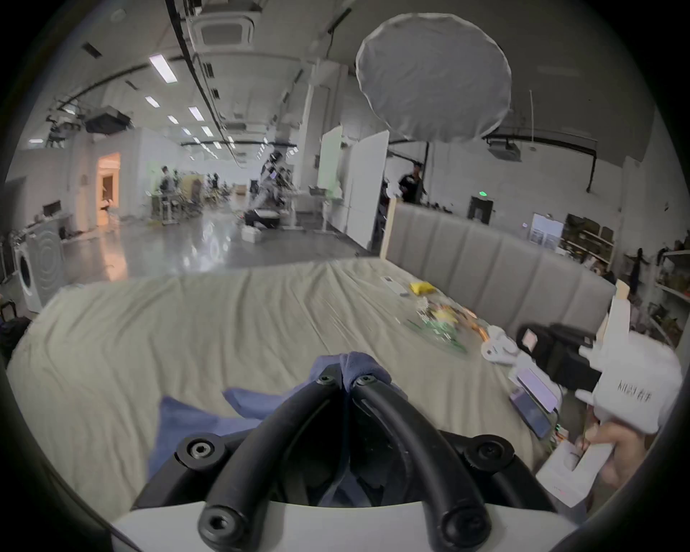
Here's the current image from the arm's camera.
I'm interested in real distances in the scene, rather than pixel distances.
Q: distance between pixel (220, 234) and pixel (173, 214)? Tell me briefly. About 8.0ft, straight-line.
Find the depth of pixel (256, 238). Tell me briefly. Somewhere near 9.3ft.
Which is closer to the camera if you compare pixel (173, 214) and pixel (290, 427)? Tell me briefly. I'd say pixel (290, 427).
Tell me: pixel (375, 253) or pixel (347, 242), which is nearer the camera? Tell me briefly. Pixel (375, 253), it seems.
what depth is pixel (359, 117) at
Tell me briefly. Roughly 18.2ft from the viewpoint.
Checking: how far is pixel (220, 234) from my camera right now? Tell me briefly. Approximately 10.4ft.
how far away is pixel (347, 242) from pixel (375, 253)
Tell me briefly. About 2.2ft.
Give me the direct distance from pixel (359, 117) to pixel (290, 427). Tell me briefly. It's about 25.3ft.
